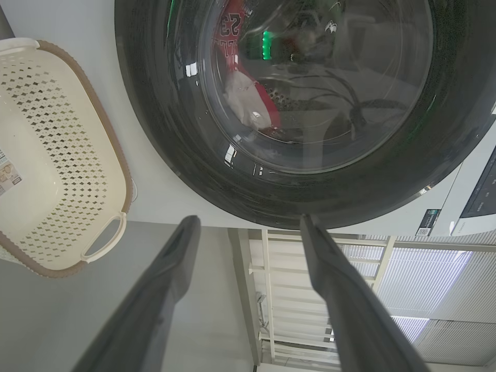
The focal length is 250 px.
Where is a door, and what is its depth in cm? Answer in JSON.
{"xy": [167, 140], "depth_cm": 35.5}
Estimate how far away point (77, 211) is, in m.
0.430
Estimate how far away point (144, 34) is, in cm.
28.9
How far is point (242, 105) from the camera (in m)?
0.436
